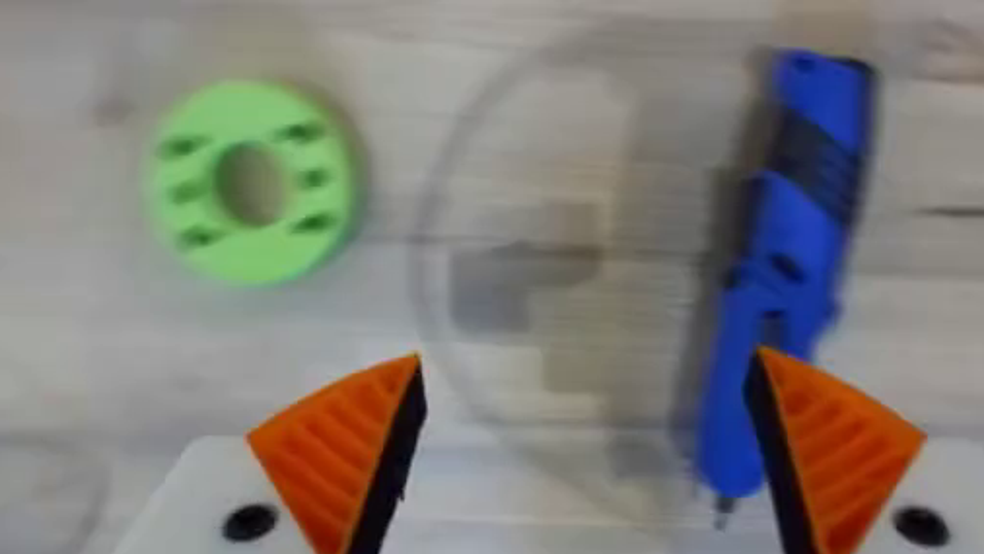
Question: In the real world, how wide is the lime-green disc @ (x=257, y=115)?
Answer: About 0.092 metres.

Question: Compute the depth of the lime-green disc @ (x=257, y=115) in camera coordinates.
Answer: The depth is 0.307 metres.

